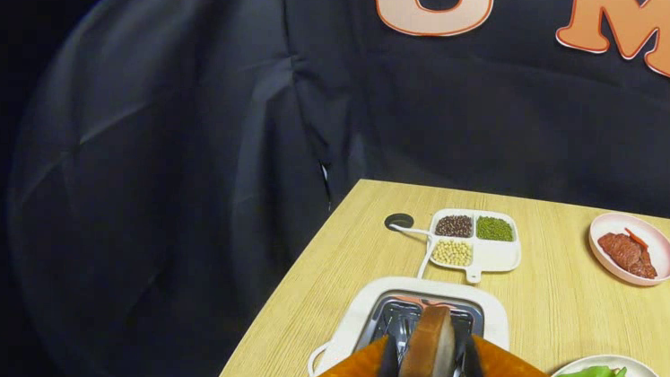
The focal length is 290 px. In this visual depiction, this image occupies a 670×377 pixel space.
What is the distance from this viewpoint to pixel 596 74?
1.300 feet

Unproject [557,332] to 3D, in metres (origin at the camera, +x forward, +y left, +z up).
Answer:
(0.256, -0.276, -0.217)

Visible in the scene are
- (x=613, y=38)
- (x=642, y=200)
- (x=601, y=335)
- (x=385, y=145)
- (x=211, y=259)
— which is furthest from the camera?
(x=385, y=145)

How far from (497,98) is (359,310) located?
2.055 ft

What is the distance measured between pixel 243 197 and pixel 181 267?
0.942ft

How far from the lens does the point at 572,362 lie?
20.7 centimetres

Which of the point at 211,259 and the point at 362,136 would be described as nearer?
the point at 211,259

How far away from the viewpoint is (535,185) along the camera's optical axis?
2.048 feet

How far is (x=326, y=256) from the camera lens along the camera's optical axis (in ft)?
1.63

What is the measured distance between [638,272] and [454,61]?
0.64 metres

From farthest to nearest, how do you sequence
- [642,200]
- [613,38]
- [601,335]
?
[642,200] > [613,38] > [601,335]

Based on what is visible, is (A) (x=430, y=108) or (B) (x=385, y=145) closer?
(A) (x=430, y=108)

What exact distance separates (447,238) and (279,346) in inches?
13.00

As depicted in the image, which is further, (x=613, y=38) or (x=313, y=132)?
(x=313, y=132)

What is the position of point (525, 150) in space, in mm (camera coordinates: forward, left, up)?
(602, -449, 121)

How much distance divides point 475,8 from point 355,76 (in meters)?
0.39

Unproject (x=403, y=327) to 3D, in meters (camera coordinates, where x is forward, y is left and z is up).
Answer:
(0.175, -0.041, -0.108)

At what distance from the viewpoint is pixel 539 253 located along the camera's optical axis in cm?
40.0

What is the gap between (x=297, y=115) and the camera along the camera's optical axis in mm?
838

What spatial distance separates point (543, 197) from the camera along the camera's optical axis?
0.63 meters

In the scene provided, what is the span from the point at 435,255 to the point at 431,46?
0.55 meters

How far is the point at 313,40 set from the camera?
741 millimetres

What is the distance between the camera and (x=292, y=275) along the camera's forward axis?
0.47 m
